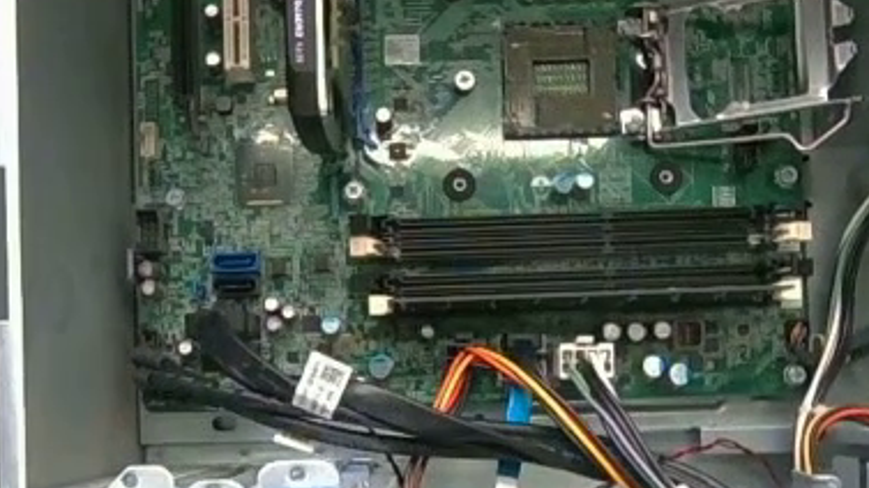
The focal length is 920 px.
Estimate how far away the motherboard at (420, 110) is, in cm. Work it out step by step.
Actual size ≈ 23.4 cm
Opposite edges: (137, 110), (796, 110)
Size in pixels = 796 - 137 = 659 px
Depth = focal length * actual size / size in pixels = 920 * 23.4 / 659 = 32.7 cm
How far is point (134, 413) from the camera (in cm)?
33.5
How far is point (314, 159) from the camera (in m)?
0.338
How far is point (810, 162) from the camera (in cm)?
34.0
